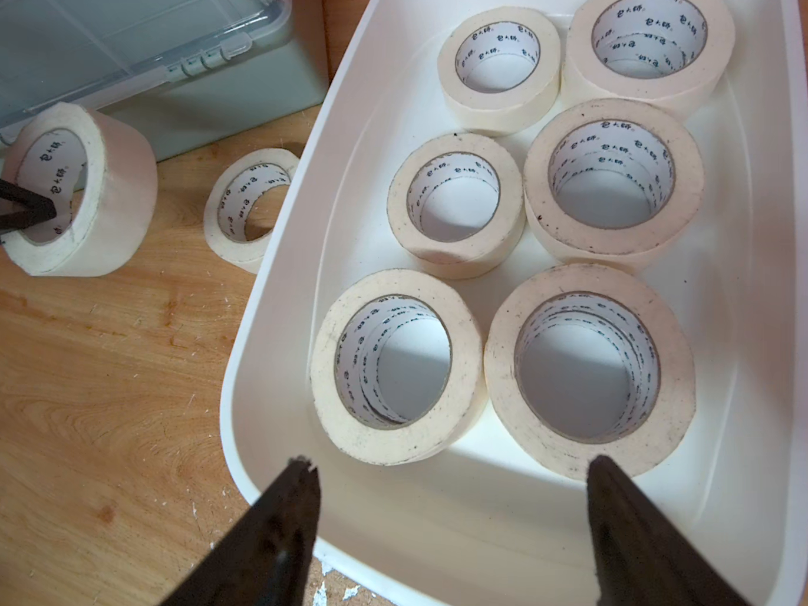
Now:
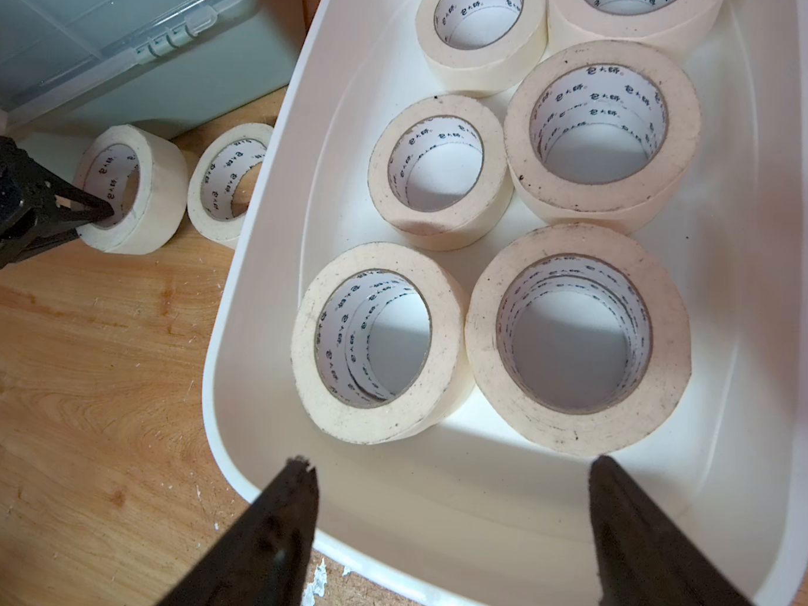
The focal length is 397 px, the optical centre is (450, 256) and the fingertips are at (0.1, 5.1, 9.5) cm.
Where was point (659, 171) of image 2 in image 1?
[667, 221]
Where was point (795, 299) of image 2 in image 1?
[791, 346]
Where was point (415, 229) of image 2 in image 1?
[433, 258]
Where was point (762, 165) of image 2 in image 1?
[756, 221]
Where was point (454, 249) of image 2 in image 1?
[465, 278]
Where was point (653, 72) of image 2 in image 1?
[662, 132]
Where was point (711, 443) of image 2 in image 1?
[708, 476]
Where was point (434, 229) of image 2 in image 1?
[451, 259]
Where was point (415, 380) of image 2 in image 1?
[435, 404]
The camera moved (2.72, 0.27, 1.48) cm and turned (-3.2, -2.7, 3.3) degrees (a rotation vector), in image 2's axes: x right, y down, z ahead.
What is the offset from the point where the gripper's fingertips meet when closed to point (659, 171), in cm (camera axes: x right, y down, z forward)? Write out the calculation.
Match in image 1: (667, 221)
Lens distortion: small
Corrected for the turn = (667, 221) rotated by (3.2, 2.7, -3.3) degrees = (691, 184)
Disparity in x = 691 − 659 = 32 px
Pixels from centre = 691 − 450 = 241 px
Depth = (focal length × move right − pixels from centre × move ahead) / disparity = (397 × 2.72 − 241 × 1.48) / 32 = (1079.84 − 356.68) / 32 = 723.16 / 32 = 22.6 cm
Right of the camera ≈ 11.9 cm
Down from the camera ≈ -4.5 cm
From the fingertips = (right, down, depth) − fingertips = (11.9, -4.5, 22.6) − (0.1, 5.1, 9.5) = (11.8, -9.6, 13.1) cm
Would closing now pinch that exact spot? no
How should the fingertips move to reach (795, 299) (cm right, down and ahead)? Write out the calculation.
Match in image 1: (791, 346)
Lens distortion: small
Corrected for the turn = (791, 346) rotated by (3.2, 2.7, -3.3) degrees = (825, 305)
Disparity in x = 825 − 795 = 30 px
Pixels from centre = 825 − 450 = 375 px
Depth = (focal length × move right − pixels from centre × move ahead) / disparity = (397 × 2.72 − 375 × 1.48) / 30 = (1079.84 − 555) / 30 = 524.84 / 30 = 17.5 cm
Right of the camera = (x − centre x) × depth / focal length = (795 − 450) × 17.5 / 397 = 15.2 cm
Down from the camera = (y − centre y) × depth / focal length = (299 − 256) × 17.5 / 397 = 1.9 cm
From the fingertips = (right, down, depth) − fingertips = (15.2, 1.9, 17.5) − (0.1, 5.1, 9.5) = (15.1, -3.2, 8.0) cm
Would closing now pinch that exact spot? no
